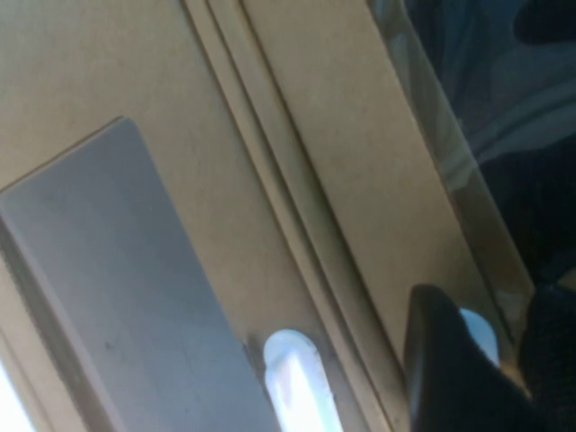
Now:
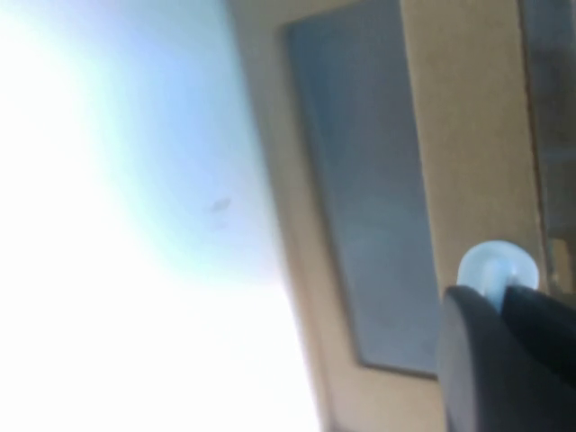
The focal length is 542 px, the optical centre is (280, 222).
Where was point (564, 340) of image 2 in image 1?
on the gripper
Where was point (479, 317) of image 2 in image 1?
on the gripper
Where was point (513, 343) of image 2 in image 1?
on the gripper
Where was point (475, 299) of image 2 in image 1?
on the gripper
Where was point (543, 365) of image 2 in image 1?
on the gripper
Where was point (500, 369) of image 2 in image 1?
on the gripper
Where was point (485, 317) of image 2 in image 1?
on the gripper
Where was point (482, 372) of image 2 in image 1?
on the gripper
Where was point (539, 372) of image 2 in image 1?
on the gripper
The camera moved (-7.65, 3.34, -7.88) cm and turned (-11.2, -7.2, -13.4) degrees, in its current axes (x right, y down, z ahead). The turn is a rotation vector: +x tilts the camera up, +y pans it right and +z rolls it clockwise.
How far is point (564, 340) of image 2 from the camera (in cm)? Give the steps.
Same point in image 1: it moves with the camera, so can't triangulate
Depth ≈ 9.1 cm
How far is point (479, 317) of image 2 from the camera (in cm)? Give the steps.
Same point in image 1: it moves with the camera, so can't triangulate
Depth ≈ 9.8 cm
